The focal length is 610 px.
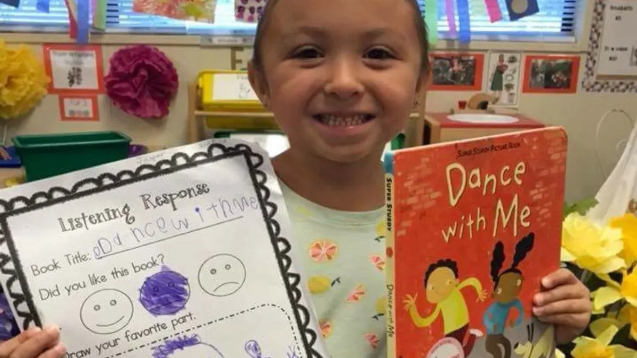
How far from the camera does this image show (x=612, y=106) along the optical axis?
6.99ft

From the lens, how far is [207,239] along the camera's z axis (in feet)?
1.98

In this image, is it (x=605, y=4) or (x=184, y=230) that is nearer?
(x=184, y=230)

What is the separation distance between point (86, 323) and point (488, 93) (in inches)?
69.6

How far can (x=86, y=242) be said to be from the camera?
1.87ft

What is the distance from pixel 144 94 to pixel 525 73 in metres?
1.26

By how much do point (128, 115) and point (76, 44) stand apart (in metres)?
0.27

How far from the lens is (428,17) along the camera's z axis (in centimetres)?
193

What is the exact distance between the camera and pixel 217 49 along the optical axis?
1983mm

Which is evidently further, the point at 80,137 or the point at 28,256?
the point at 80,137

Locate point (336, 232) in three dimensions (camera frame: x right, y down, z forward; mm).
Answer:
(21, 62, 714)

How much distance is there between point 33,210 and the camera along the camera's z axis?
1.83 ft

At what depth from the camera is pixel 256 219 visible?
0.62 m

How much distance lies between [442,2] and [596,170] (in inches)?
32.2

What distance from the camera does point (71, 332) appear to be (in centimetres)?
55

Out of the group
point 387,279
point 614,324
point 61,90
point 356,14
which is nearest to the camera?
point 387,279

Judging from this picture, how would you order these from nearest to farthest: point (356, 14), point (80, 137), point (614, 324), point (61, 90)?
point (356, 14), point (614, 324), point (80, 137), point (61, 90)

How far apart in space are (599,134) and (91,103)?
174 centimetres

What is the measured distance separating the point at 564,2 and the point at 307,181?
5.67ft

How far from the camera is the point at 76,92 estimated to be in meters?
1.98

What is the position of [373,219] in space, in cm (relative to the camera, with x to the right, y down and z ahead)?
(7, 5, 73)

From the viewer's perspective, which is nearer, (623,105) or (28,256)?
(28,256)

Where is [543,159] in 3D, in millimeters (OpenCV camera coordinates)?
(232, -20, 632)
